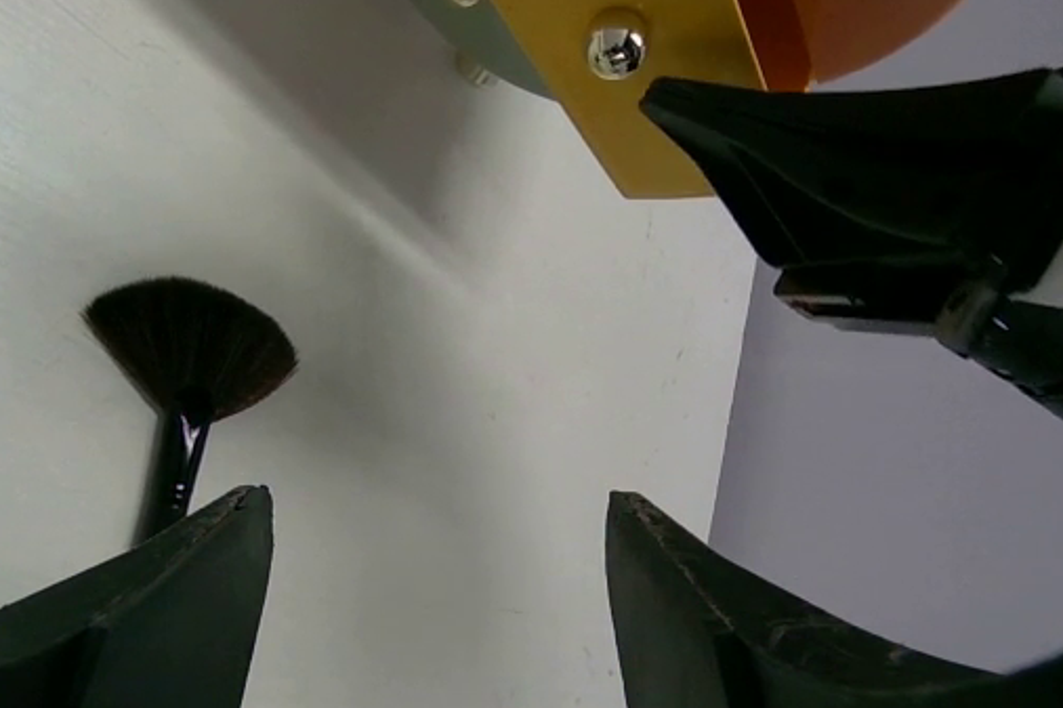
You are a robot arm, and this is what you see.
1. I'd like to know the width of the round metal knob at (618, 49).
Width-wise, the round metal knob at (618, 49) comes in at 2.0 cm.
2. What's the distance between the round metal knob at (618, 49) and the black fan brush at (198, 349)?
Straight-line distance, the round metal knob at (618, 49) to the black fan brush at (198, 349): 17.9 cm.
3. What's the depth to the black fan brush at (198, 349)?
Measured from the camera, the black fan brush at (198, 349) is 30.0 cm away.
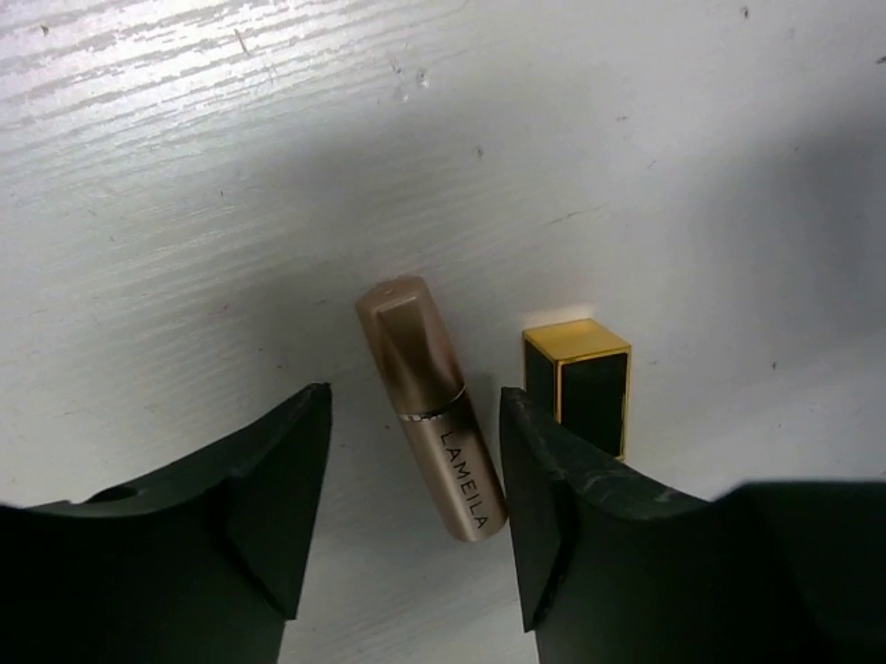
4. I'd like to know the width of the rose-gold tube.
Width-wise, the rose-gold tube comes in at 1.9 cm.
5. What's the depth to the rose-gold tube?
Measured from the camera, the rose-gold tube is 13.3 cm away.
